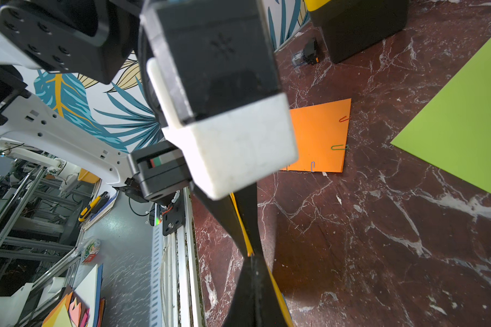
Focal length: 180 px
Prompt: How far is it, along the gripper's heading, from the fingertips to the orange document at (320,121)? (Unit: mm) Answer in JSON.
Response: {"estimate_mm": 306}

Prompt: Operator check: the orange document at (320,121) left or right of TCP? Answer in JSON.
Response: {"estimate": "right"}

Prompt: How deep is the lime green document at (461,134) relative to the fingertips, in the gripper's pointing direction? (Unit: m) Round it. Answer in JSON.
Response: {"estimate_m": 0.17}

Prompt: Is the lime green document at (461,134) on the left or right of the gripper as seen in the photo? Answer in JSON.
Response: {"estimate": "right"}

